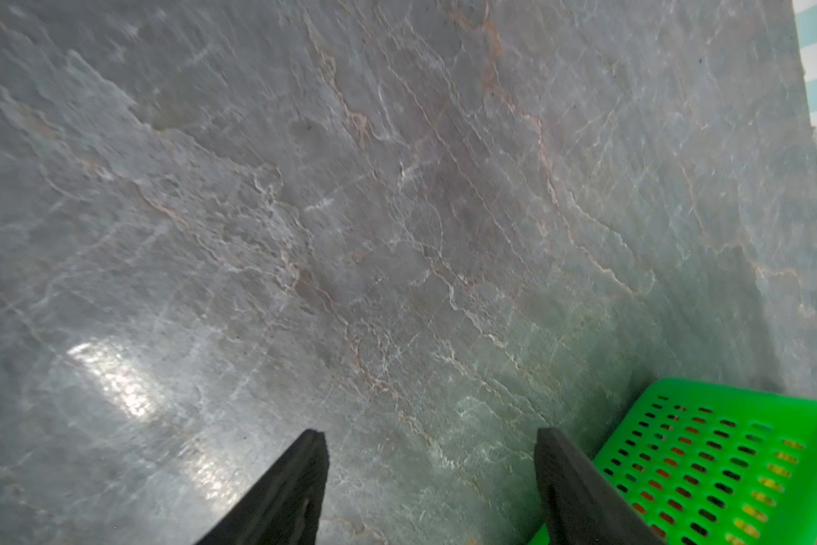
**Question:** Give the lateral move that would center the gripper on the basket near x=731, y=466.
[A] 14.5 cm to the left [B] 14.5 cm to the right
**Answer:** [B] 14.5 cm to the right

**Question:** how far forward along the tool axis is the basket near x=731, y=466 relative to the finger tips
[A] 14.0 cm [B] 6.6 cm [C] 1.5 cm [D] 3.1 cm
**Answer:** [D] 3.1 cm

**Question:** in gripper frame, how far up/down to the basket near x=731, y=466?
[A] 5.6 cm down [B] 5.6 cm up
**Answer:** [A] 5.6 cm down

